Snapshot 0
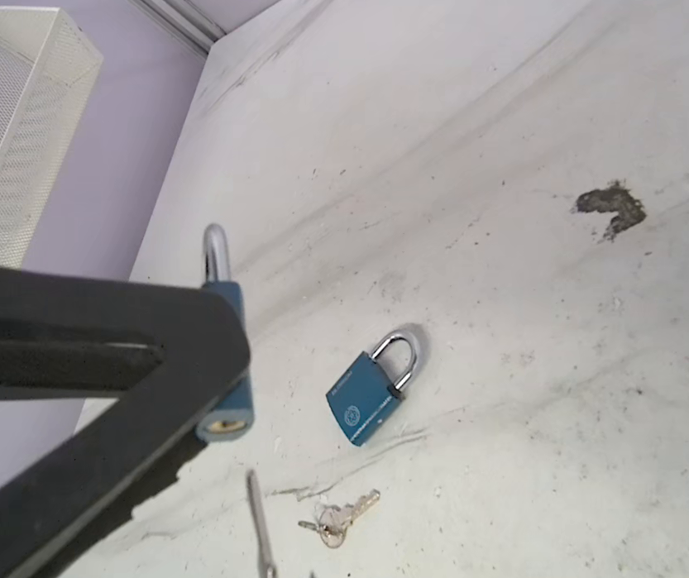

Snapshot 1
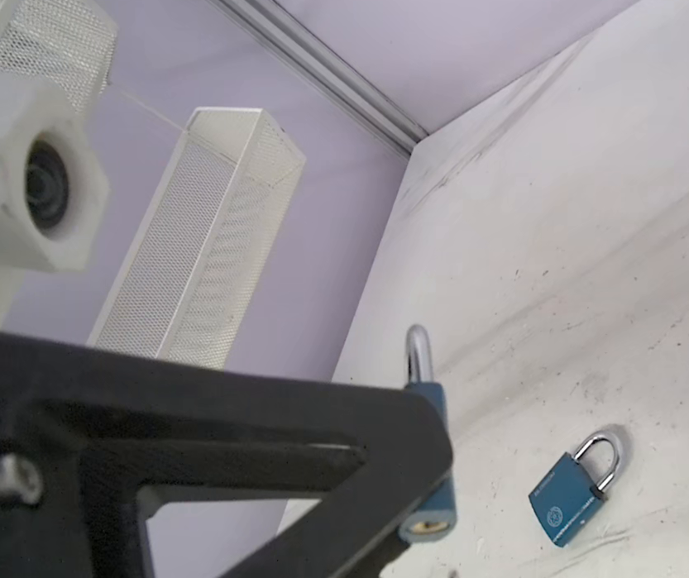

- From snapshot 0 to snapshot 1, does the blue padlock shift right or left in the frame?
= right
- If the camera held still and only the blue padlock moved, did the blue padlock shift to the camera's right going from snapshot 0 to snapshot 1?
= yes
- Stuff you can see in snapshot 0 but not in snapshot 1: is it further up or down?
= down
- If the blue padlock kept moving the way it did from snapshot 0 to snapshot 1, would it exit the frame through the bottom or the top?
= the bottom
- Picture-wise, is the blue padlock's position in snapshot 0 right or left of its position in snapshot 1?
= left
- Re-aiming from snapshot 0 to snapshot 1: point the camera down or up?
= up
